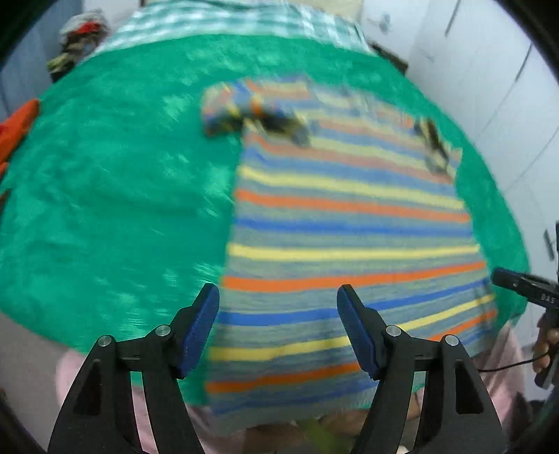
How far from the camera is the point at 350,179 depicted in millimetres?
215

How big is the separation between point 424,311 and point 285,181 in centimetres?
18.4

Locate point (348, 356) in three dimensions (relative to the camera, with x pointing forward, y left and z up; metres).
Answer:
(0.136, -0.054, -0.094)

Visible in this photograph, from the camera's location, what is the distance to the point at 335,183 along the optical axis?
0.685ft

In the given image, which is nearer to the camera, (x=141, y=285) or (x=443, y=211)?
(x=141, y=285)

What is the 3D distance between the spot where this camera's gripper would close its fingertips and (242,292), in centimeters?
3.0

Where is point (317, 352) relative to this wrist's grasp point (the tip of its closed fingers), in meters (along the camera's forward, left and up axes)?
(0.005, -0.030, -0.052)

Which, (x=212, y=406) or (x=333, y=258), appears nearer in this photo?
(x=212, y=406)

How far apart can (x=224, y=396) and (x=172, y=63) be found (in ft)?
1.976

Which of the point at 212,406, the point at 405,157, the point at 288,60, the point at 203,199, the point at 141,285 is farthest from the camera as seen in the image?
the point at 288,60

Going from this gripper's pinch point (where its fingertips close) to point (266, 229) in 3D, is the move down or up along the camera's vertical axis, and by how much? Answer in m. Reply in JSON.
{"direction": "up", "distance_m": 0.037}

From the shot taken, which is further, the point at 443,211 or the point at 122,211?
the point at 443,211

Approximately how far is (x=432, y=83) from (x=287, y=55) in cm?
147.9

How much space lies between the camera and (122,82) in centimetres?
29.4

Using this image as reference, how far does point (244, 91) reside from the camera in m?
0.275

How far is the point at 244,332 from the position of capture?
0.439 ft

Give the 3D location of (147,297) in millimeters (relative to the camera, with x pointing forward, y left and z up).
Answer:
(133, 95, -48)

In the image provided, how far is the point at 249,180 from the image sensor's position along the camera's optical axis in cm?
19.3

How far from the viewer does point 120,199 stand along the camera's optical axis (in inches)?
6.59

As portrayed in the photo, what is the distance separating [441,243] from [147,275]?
0.969 feet

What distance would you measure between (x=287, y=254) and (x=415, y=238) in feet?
0.464

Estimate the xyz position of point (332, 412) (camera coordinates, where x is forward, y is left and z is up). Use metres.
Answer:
(0.113, -0.041, -0.133)

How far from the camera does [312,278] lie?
0.159m

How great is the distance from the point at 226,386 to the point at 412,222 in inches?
9.17

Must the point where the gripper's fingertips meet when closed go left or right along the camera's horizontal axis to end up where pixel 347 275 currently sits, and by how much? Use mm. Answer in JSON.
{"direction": "right", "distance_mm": 57}

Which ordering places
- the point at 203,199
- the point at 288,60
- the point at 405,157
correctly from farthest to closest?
the point at 288,60 > the point at 405,157 > the point at 203,199

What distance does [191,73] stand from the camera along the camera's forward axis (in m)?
0.313
